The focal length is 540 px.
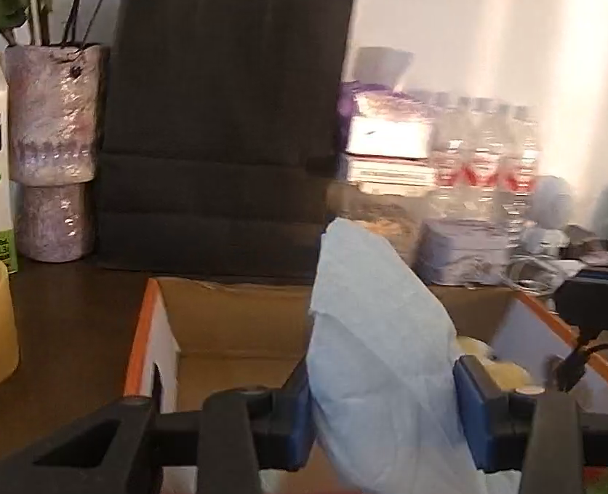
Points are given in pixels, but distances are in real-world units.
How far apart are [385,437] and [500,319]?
40.3 centimetres

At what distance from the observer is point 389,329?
5.03 inches

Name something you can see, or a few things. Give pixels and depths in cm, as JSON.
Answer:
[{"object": "dark brown wooden table", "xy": [55, 324], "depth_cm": 46.9}]

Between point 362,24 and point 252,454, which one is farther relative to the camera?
point 362,24

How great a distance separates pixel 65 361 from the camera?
41.9 cm

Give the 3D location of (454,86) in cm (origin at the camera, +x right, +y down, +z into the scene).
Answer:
(20.5, -22.4, 71.0)

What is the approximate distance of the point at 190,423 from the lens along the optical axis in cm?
9.7

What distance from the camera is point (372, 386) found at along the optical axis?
12.0cm

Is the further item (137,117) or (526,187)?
(526,187)

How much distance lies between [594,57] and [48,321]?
2.701ft

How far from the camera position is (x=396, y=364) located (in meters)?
0.122

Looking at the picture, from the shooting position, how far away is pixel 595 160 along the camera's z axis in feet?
2.597

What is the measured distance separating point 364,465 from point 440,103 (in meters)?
0.641

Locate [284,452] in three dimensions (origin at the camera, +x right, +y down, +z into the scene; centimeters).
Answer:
(-0.5, 3.9, 9.8)

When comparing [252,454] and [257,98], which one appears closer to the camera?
[252,454]

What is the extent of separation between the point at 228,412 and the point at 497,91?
73.6 centimetres

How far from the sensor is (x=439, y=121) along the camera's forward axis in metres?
0.698

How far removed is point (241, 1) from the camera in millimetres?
530
